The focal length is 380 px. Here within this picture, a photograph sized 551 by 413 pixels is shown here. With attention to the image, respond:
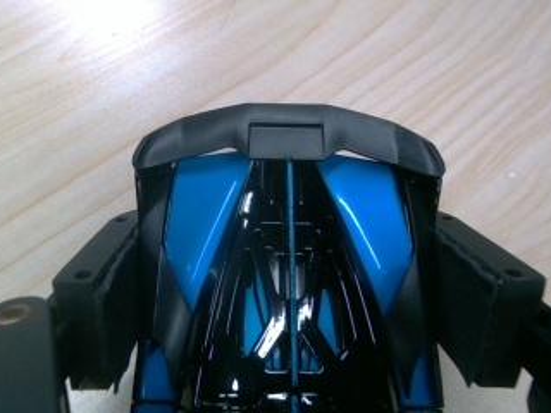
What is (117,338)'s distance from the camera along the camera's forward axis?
2.66 inches

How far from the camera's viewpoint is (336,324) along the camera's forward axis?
74 mm

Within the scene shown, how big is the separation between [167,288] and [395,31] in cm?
14.1

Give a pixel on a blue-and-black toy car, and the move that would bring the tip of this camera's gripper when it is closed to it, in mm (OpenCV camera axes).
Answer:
[288,250], offset (3, 1, -38)

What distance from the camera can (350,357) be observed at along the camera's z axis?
7.3 cm

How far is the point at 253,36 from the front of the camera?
15.0 cm

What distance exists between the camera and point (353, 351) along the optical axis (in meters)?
0.07

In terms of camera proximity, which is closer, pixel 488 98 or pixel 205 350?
pixel 205 350

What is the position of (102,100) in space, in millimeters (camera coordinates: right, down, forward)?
(-63, -39, 131)

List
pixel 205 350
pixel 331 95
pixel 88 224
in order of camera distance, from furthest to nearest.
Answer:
pixel 331 95
pixel 88 224
pixel 205 350

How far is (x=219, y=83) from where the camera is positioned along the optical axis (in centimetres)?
13.9

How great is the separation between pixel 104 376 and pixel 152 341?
0.033 ft

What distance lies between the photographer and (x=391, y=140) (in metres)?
0.08

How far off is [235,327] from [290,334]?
11 mm

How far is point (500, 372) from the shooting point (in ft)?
0.23

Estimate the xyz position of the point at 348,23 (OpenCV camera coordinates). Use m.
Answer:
(0.030, -0.076, 0.158)

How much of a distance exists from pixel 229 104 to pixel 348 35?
60 millimetres

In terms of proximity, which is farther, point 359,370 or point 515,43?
point 515,43
